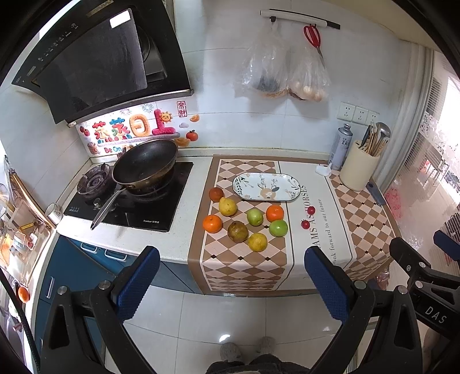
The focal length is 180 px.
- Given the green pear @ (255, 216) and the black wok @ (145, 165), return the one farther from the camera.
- It's the black wok.
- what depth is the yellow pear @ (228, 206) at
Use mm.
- About 585 mm from the camera.
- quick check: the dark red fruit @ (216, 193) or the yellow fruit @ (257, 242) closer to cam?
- The yellow fruit is closer to the camera.
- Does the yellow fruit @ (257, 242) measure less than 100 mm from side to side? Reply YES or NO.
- YES
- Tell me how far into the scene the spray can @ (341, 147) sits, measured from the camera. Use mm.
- The spray can @ (341, 147) sits about 696 mm away.
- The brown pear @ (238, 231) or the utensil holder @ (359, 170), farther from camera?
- The more distant is the utensil holder.
